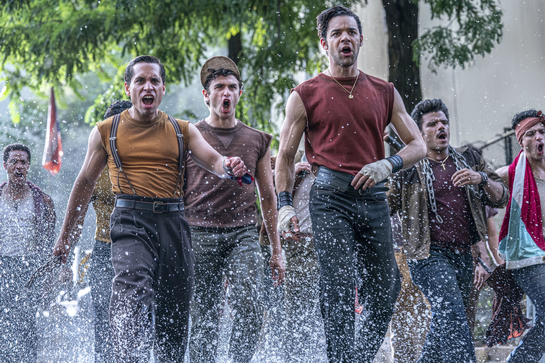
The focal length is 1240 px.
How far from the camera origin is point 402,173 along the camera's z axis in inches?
407

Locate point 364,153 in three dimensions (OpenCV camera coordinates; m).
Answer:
(0.61, -0.19, 8.14)

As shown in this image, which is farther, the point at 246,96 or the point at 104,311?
the point at 246,96

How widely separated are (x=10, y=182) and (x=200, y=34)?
42.9ft

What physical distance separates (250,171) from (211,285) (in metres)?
1.00

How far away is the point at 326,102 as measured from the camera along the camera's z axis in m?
8.25

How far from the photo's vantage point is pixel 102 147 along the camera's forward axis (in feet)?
28.1

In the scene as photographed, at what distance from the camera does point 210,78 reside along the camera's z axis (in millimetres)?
10484

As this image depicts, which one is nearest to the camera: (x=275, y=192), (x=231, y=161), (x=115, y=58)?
(x=231, y=161)

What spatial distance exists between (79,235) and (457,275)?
3.30 m

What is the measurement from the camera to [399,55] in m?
17.0

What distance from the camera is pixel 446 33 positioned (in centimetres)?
1711

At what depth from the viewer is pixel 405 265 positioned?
38.2 ft

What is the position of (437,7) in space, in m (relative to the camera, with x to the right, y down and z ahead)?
(2.27, -2.39, 17.02)

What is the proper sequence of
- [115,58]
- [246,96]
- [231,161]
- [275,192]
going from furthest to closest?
[115,58] → [246,96] → [275,192] → [231,161]

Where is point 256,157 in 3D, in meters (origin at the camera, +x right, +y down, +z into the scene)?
(-0.13, -0.20, 10.03)

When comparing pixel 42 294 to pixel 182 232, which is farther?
pixel 42 294

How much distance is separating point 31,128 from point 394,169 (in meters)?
63.6

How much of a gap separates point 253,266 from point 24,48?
1378 centimetres

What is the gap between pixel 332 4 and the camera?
18906 millimetres

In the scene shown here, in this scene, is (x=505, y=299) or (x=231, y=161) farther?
(x=505, y=299)

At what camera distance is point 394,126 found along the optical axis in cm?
877

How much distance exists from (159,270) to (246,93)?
11.7m
